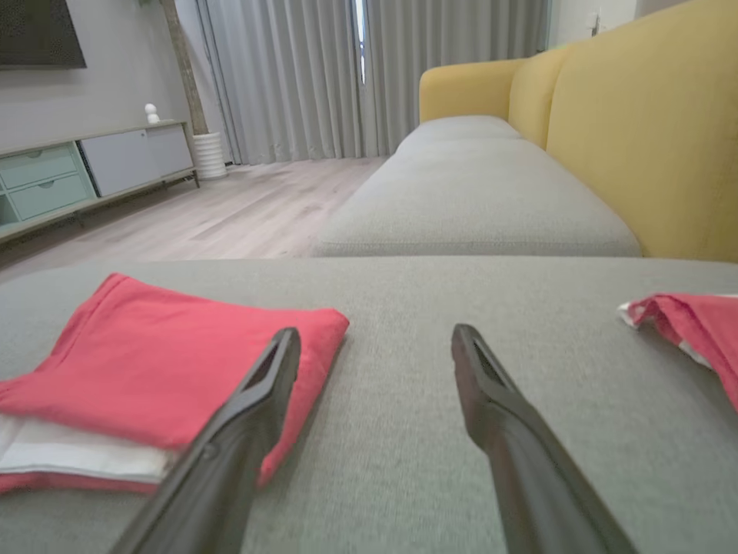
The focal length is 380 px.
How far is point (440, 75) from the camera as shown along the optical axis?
2599mm

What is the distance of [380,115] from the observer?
360.7 centimetres

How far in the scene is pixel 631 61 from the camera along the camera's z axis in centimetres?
73.4

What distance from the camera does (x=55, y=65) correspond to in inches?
86.98

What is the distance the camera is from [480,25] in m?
3.154

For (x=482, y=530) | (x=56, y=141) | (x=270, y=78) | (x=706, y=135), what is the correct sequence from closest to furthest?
(x=482, y=530) → (x=706, y=135) → (x=56, y=141) → (x=270, y=78)

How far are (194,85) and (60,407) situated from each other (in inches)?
143.26

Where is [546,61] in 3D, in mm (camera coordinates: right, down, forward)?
(728, -882, 1595)

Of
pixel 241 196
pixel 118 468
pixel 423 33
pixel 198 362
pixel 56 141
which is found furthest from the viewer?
pixel 423 33

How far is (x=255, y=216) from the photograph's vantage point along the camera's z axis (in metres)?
2.148

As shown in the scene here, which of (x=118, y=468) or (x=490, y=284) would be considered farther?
(x=490, y=284)

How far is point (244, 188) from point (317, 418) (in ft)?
9.487

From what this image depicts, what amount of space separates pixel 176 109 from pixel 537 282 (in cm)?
368.6

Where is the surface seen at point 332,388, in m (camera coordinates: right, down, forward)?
(-0.024, 0.074, 0.247)

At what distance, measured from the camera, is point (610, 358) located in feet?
0.831

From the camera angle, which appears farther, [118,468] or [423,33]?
[423,33]

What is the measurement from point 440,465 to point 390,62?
376.7 centimetres

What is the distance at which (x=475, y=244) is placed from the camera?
1.985 feet

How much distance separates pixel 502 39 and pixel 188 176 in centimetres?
282.9

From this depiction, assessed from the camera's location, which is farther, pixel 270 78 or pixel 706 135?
pixel 270 78

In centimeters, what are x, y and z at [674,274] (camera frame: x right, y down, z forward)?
(31.4, -0.3, 38.2)

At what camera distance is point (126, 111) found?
9.159 ft

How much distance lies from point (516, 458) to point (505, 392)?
0.017m
